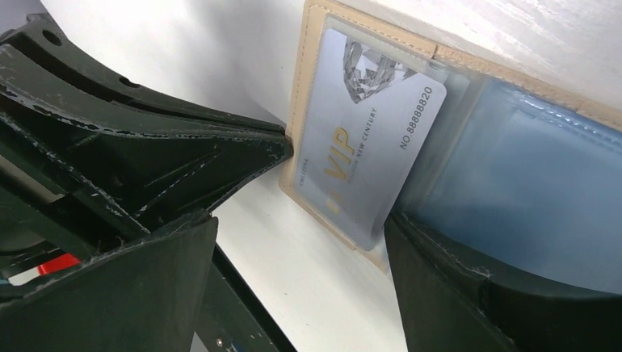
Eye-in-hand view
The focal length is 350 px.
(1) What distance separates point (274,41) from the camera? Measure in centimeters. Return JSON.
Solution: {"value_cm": 17.1}
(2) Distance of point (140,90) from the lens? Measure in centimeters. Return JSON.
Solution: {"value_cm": 16.3}
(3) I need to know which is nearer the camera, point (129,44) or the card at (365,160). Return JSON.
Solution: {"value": "card at (365,160)"}
